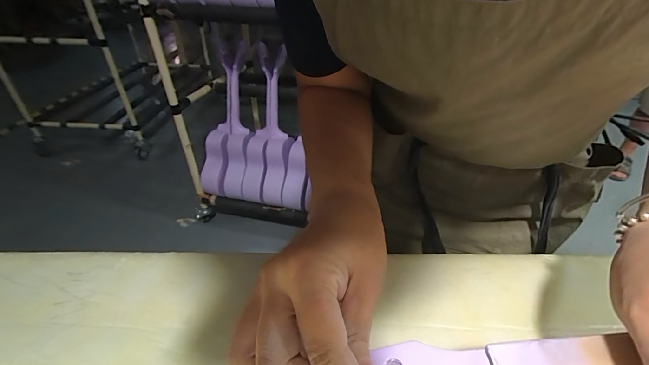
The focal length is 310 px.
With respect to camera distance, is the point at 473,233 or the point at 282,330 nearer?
the point at 282,330

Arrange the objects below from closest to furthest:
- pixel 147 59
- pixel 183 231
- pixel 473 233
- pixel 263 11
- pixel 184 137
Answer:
pixel 473 233 < pixel 263 11 < pixel 184 137 < pixel 183 231 < pixel 147 59

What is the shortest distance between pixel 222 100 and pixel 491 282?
89.63 inches

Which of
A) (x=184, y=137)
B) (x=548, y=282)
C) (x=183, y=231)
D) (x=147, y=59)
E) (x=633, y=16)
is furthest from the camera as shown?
(x=147, y=59)

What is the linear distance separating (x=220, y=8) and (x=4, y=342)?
857 millimetres

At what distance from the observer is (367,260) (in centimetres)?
16.9

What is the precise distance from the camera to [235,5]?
81.5cm

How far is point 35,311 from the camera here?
0.23 metres

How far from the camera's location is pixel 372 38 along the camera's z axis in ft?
0.66

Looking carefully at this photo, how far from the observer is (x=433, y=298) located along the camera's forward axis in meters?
0.23

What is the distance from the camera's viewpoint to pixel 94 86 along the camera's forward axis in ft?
6.61

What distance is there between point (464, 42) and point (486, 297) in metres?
0.18

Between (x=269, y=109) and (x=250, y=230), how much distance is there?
1.726 ft

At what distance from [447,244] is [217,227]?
3.670ft

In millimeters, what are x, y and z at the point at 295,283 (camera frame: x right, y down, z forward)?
(-13, 47, 146)

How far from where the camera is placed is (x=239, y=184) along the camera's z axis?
1190 millimetres

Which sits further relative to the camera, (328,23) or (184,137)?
(184,137)

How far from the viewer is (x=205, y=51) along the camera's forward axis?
2.25 m

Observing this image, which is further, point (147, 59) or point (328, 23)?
point (147, 59)

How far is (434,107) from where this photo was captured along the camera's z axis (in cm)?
22.4

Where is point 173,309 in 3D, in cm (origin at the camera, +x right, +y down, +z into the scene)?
(-10.8, 9.2, 22.9)

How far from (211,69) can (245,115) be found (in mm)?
956

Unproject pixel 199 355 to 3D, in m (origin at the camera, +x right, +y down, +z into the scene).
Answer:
(-0.079, 0.110, 0.202)
